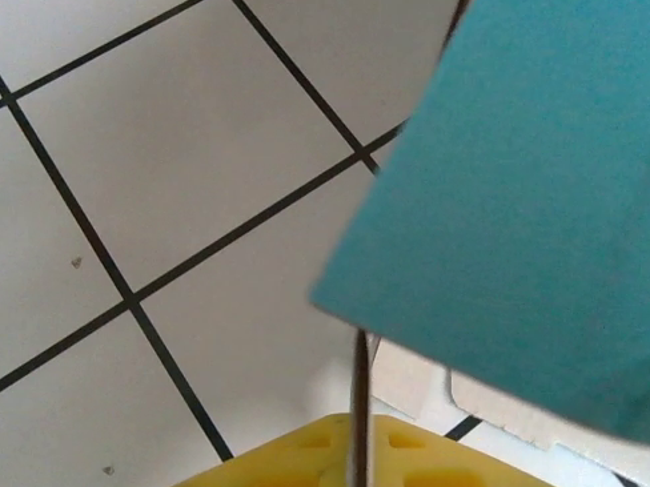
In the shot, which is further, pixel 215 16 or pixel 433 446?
pixel 215 16

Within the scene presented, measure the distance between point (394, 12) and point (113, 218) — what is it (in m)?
0.142

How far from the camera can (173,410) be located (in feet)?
0.569

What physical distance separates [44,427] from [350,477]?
14.3cm

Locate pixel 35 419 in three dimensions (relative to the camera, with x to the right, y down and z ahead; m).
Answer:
(-0.094, 0.058, 0.173)

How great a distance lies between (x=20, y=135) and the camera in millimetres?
207

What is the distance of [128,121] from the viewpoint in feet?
0.685

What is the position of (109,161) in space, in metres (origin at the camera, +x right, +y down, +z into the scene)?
(-0.081, -0.031, 0.203)

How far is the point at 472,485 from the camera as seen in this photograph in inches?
2.66

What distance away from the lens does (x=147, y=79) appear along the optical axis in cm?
21.5

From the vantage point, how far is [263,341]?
0.592 ft

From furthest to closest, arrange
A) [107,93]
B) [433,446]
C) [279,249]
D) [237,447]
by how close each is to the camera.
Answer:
[107,93] > [279,249] > [237,447] > [433,446]

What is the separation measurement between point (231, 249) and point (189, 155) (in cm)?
4.2

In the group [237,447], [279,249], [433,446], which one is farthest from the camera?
[279,249]

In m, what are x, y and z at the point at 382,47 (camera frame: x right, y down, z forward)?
(0.024, -0.081, 0.219)

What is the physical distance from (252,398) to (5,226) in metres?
0.111

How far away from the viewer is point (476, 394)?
17.3cm

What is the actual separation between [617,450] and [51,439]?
18.4 cm

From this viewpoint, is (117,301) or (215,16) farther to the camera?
(215,16)

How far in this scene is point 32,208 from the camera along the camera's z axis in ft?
0.648

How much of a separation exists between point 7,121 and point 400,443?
204mm

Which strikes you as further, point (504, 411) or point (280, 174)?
point (280, 174)

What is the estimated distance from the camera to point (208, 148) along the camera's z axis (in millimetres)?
205
